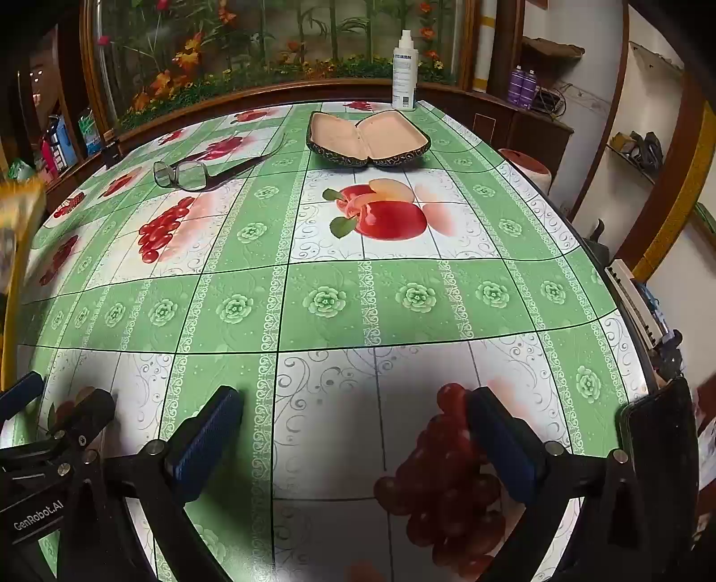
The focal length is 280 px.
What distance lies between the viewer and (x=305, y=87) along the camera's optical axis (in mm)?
856

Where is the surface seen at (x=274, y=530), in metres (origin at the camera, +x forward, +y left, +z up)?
(0.079, 0.031, -0.087)

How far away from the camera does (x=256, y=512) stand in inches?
3.29

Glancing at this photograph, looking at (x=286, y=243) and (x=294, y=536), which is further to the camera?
(x=286, y=243)

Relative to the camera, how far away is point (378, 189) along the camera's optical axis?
0.715 feet

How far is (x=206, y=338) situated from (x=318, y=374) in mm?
65

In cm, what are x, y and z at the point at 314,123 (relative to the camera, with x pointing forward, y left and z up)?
(25.9, 4.4, 21.0)

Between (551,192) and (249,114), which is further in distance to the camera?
(551,192)

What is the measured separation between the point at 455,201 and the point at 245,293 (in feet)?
0.590

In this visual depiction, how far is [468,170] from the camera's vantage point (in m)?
0.249

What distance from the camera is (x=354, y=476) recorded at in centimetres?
9.5

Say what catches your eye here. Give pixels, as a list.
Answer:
- white spray bottle [404, 71]
- open glasses case [367, 139]

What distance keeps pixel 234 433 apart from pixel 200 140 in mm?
480

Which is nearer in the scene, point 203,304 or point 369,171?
point 203,304

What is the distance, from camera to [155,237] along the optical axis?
18.6 cm

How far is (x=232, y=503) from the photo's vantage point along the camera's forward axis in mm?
85

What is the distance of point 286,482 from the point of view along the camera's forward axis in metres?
0.092

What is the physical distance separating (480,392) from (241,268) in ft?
0.489
